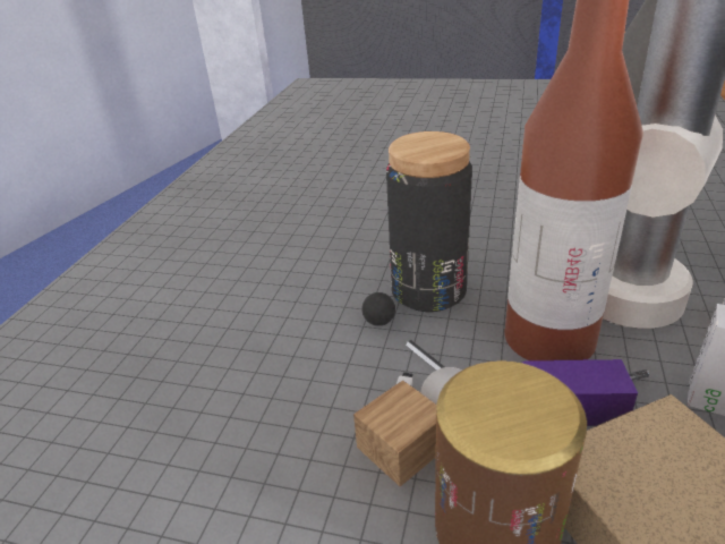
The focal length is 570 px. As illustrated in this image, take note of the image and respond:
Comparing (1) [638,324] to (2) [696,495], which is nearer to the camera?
(2) [696,495]

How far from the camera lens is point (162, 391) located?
0.466 meters

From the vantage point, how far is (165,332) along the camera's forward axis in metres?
0.530

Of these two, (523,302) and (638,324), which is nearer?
(523,302)

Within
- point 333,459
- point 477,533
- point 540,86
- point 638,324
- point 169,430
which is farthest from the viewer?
point 540,86

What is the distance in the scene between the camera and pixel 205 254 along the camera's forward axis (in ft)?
2.108

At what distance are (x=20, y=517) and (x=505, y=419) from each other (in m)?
0.326

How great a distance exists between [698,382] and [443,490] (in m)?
0.223

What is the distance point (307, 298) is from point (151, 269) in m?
0.192

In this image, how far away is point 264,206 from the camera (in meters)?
0.732

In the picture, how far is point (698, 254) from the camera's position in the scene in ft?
1.902

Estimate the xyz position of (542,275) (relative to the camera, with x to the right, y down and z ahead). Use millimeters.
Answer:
(133, 3, 419)

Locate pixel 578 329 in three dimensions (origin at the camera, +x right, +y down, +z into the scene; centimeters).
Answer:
(16.7, 4.4, 43.8)

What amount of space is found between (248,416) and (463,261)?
0.227m

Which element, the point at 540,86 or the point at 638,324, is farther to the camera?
the point at 540,86

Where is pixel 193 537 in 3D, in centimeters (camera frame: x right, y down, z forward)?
(-10.7, 16.7, 35.7)

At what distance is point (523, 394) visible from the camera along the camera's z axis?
0.292 meters

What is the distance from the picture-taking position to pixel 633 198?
17.30 inches

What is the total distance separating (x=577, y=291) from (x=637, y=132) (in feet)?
0.389

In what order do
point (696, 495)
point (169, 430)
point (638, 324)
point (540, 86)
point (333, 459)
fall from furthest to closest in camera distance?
1. point (540, 86)
2. point (638, 324)
3. point (169, 430)
4. point (333, 459)
5. point (696, 495)

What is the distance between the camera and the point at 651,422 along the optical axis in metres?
0.359

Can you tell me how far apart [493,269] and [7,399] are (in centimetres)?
45.6

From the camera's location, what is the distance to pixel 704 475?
0.325 m
